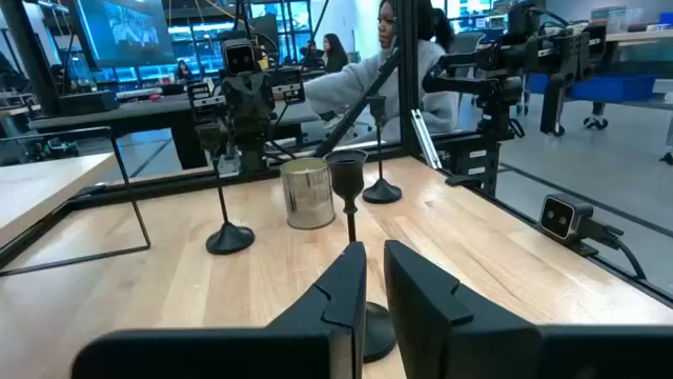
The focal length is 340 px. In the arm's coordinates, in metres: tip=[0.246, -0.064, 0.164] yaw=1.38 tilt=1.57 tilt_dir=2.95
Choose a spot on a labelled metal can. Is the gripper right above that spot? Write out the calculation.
Labelled metal can: at (305, 173)
Spot straight below the gripper: below the picture
Offset right in the picture ≈ -0.068 m
Offset up in the picture ≈ 0.362 m
Picture right, in the arm's axes = (cos(yaw), sin(yaw)) = (cos(1.38), sin(1.38)) = (0.190, 0.982)
Picture up, in the arm's axes = (-sin(yaw), cos(yaw)) = (-0.982, 0.190)
Move = offset right × picture right + offset up × picture up = -0.068 × (0.190, 0.982) + 0.362 × (-0.982, 0.190) = (-0.368, 0.002) m
Goal = tip + move = (0.246, -0.064) + (-0.368, 0.002) = (-0.122, -0.062) m
Length of the move = √((-0.368)² + 0.002²) = 0.368 m
Lined up (within 0.02 m)? 0.368 ≥ 0.02, so no
